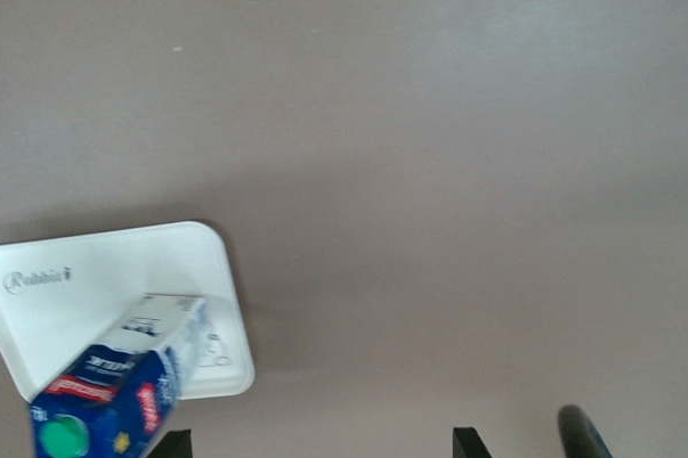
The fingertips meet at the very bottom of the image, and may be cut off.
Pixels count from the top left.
The forward distance from the fingertips along the gripper's axis to the green cap is 16 cm.
In the photo, the green cap is found to the left of the gripper.
